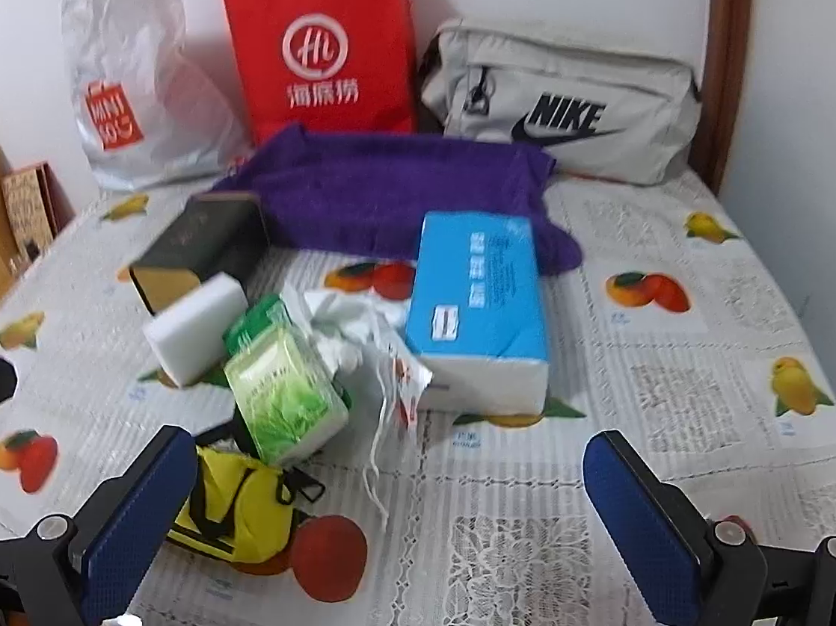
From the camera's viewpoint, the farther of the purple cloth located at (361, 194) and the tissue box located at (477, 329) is the purple cloth.
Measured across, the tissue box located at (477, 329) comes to 8.3 cm.
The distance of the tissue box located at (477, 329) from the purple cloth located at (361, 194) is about 29.1 cm.
